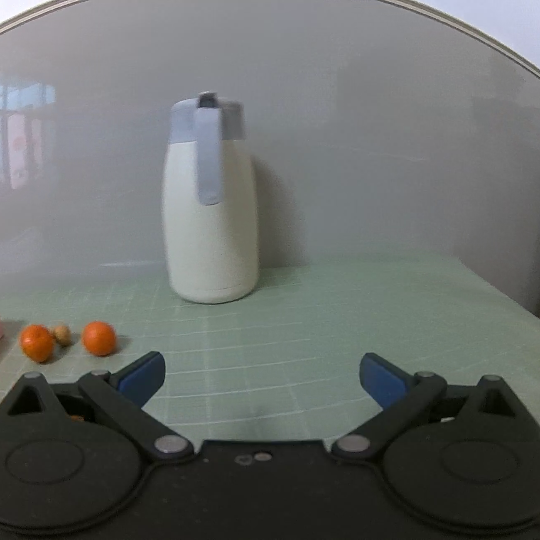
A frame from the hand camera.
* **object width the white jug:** 122 millimetres
